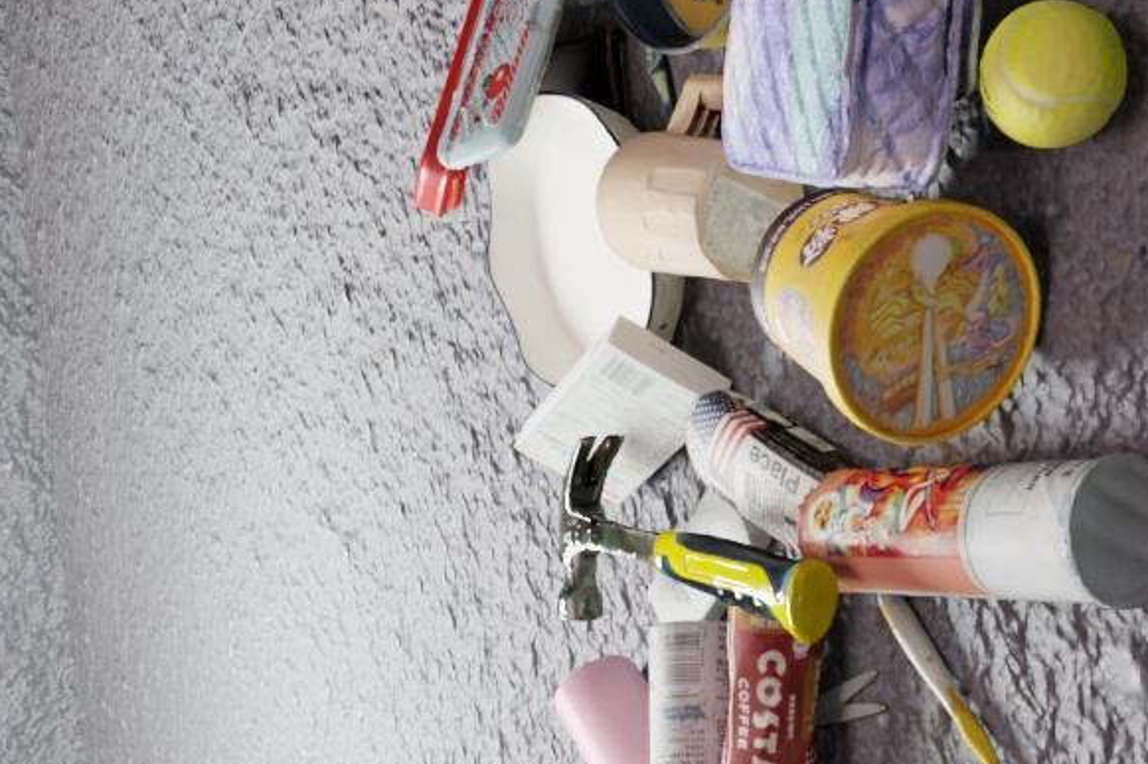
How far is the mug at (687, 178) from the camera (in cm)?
106.2
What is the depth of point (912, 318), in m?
0.85
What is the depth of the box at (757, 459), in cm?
106.6
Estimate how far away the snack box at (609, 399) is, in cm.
117.8
